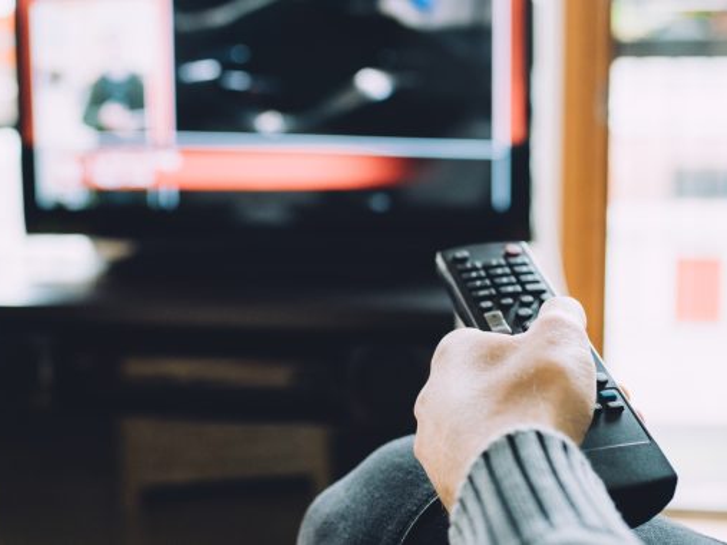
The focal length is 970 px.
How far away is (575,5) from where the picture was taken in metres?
1.72

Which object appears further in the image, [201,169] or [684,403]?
[684,403]

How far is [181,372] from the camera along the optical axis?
1395 mm

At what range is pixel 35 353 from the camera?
1391 millimetres

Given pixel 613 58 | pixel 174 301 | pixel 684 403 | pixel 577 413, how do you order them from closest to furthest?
pixel 577 413 < pixel 174 301 < pixel 613 58 < pixel 684 403

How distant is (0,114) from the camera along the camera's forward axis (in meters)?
2.45

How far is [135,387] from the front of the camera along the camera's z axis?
1.41 metres

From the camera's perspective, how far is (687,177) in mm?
2507

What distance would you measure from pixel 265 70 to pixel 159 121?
0.60ft

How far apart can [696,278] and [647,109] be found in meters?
0.74

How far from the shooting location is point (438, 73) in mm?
1447

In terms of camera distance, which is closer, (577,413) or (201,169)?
(577,413)

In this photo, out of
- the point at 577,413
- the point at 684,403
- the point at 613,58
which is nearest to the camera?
the point at 577,413

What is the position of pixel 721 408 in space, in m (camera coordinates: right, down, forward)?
(0.89, 0.34, 2.39)

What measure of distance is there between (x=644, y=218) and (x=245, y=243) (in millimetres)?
1487

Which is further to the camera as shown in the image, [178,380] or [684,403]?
[684,403]

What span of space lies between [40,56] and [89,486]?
66 centimetres

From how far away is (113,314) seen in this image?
1361 millimetres

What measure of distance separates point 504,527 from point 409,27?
1.10 m

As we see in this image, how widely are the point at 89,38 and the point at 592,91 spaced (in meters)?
0.87

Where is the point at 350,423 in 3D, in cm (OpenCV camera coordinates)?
(-2, 21, 135)

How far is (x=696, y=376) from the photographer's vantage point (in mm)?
2606

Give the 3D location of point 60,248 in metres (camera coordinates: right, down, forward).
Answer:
(-0.59, -0.05, 1.92)
